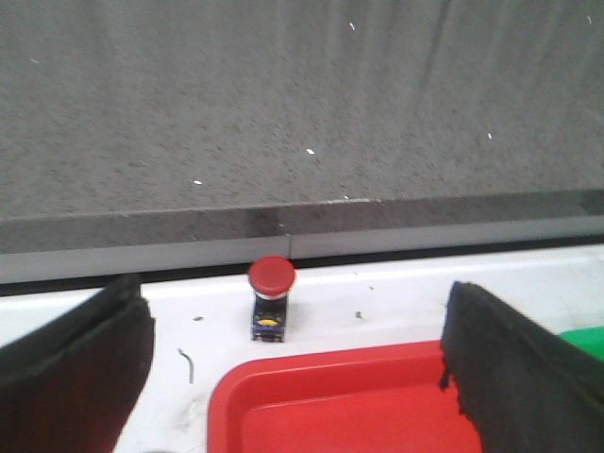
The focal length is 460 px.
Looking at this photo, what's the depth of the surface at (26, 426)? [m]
approx. 0.064 m
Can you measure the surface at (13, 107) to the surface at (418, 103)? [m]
approx. 0.453 m
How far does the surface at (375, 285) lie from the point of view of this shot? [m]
approx. 0.463 m
